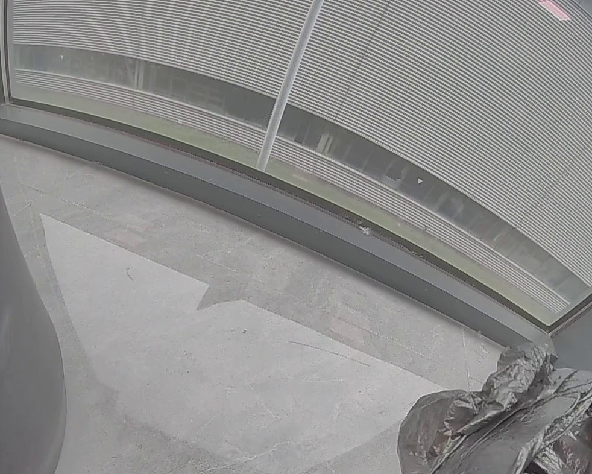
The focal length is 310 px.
Which is farther from the spot the photo was taken from, the spot at pixel (331, 457) or the spot at pixel (327, 40)?
Answer:
I'd go with the spot at pixel (327, 40).
Can you tell how far the spot at pixel (481, 108) is from the camera in centimetres? A rough figure will do.
Answer:
Roughly 44 cm.
checking depth order, the spot at pixel (544, 99) or the spot at pixel (166, 64) nearer the camera?
Answer:
The spot at pixel (544, 99) is nearer the lens.
The spot at pixel (216, 259) — depth in centimetres? A rough figure will do.
Answer:
I'd estimate 44 cm.
Looking at this photo, what's the depth of the spot at pixel (281, 67) in centimetres? A rough figure will do.
Answer:
Its depth is about 48 cm.
